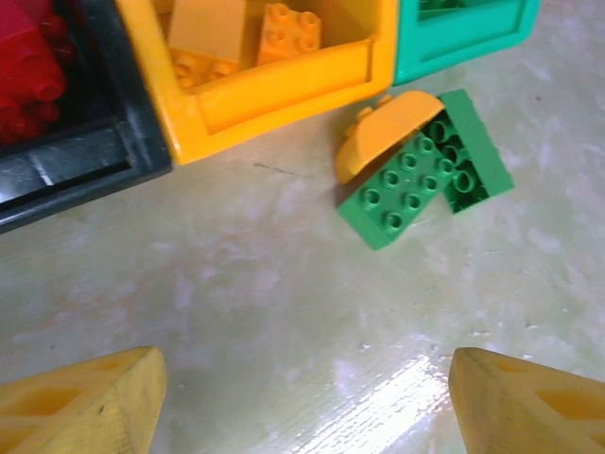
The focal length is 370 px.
the orange-yellow bin seen at (274, 90) side relative to gripper (left/right): left
gripper tip distance to the orange-yellow brick seen at (383, 132): 124 mm
Vertical fingertip aim correction toward the orange-yellow bin seen at (274, 90) (wrist cam): up
the black bin seen at (85, 161) above/below tool axis (wrist cam): up: 28 mm
the black bin seen at (85, 161) left or right of hand: left
remaining stroke from the gripper tips to the black bin seen at (85, 161): 58 mm
